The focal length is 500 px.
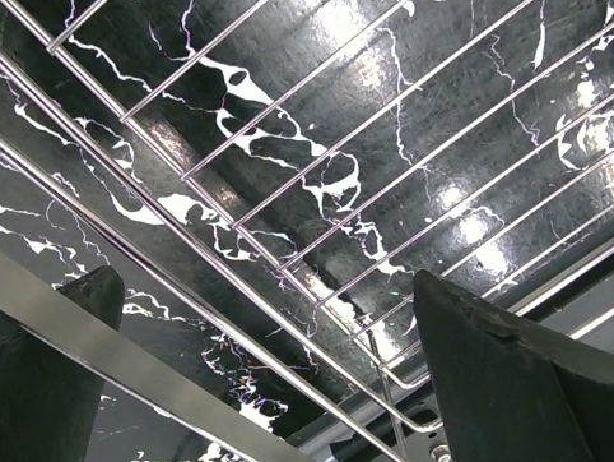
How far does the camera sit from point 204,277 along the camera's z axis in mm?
234

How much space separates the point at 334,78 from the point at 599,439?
160mm

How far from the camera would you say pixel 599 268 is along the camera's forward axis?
313 mm

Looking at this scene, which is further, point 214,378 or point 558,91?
point 214,378

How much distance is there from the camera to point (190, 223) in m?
0.217

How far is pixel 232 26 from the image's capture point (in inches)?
6.95

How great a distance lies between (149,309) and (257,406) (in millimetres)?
100

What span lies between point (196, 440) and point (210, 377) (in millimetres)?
54

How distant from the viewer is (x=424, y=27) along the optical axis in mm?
199

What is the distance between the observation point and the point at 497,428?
0.100m

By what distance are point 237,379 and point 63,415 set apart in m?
0.178

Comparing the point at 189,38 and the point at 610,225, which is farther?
the point at 610,225

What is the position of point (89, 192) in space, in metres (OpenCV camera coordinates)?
(-0.088, -0.016, 0.196)

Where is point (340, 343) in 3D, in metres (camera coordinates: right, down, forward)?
(0.019, 0.064, 0.284)

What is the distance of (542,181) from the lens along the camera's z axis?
261 mm

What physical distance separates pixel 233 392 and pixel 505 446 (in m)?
0.208

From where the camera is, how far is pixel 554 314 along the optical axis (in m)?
0.320

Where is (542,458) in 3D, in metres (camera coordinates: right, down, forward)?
(0.038, 0.037, 0.084)

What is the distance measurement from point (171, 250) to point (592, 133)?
214 mm

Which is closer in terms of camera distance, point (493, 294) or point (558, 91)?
point (558, 91)

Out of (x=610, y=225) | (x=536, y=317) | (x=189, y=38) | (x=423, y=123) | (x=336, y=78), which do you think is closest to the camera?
(x=189, y=38)

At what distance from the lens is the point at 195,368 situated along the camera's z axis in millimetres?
264

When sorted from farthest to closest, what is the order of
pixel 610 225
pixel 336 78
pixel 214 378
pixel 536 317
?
pixel 536 317
pixel 610 225
pixel 214 378
pixel 336 78
